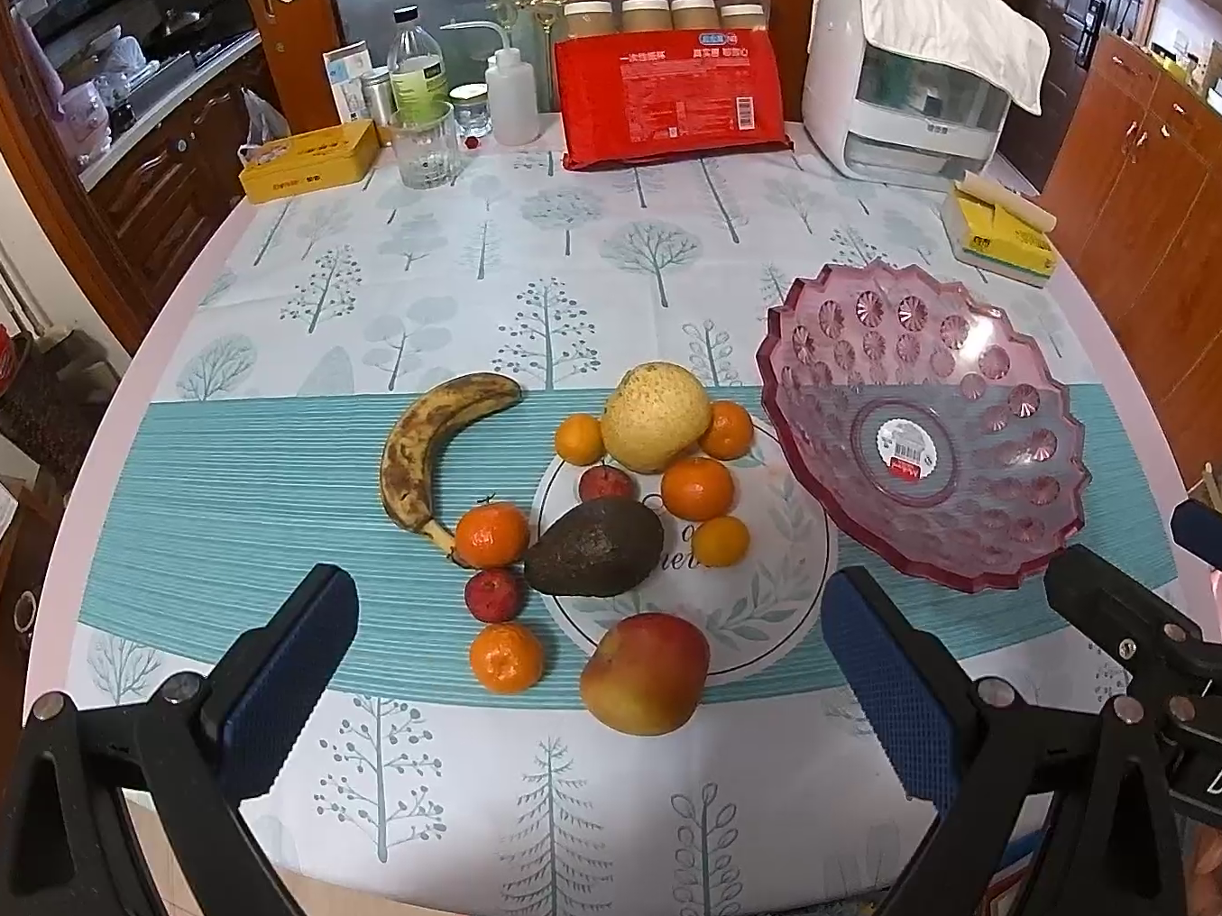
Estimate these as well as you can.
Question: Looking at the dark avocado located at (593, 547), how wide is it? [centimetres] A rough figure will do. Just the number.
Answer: 8

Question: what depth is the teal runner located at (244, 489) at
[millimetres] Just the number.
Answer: 379

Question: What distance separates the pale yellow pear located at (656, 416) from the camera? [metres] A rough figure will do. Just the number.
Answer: 0.33

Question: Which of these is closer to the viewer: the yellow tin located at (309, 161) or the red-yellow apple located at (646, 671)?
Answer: red-yellow apple

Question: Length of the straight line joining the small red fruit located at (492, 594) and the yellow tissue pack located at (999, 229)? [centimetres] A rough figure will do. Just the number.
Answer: 64

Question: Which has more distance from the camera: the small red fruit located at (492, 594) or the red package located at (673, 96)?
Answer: red package

